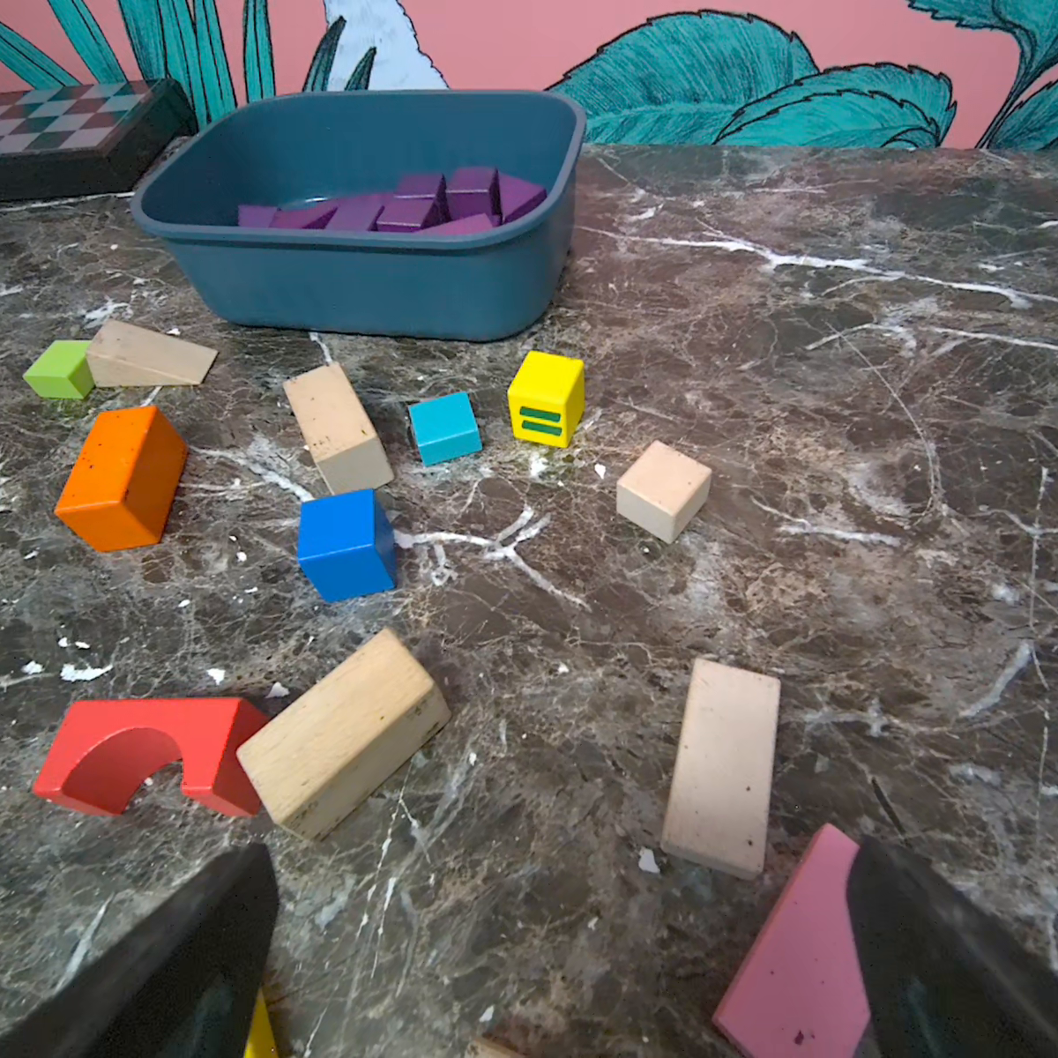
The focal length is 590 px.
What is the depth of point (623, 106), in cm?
48.8
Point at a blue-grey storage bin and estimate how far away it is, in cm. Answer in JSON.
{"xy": [303, 148], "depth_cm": 41.3}
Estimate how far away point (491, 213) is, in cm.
38.5
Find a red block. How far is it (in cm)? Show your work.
Pixel: (121, 740)
Endpoints: (49, 756), (236, 757)
Size in the image = sqrt((236 - 49)^2 + (757 - 756)^2) = 187 px
True size ≈ 6.2 cm
Depth = focal length * true size / size in the image = 590 * 6.2 / 187 = 19.6 cm
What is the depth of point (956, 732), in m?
0.204
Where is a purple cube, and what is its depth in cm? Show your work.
Pixel: (409, 214)
Endpoints: (380, 216), (444, 216)
Size in the image = 444 - 380 = 64 px
True size ≈ 4.0 cm
Depth = focal length * true size / size in the image = 590 * 4.0 / 64 = 36.9 cm
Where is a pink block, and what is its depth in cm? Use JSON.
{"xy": [797, 1008], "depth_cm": 15.4}
